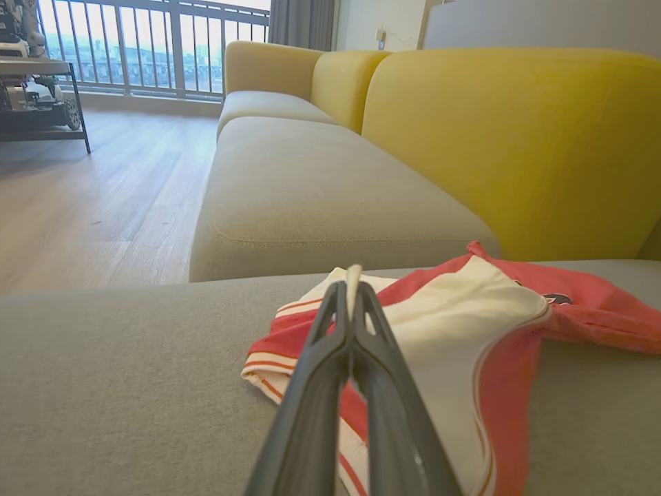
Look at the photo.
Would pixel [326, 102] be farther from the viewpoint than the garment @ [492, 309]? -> Yep.
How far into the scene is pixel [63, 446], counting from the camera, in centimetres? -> 18.3 cm.
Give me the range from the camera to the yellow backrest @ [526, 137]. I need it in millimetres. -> 638 mm.
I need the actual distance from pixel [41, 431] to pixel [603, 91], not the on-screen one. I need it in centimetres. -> 77.8 cm.
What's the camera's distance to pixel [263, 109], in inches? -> 64.5 in.
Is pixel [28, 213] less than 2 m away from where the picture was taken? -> Yep.
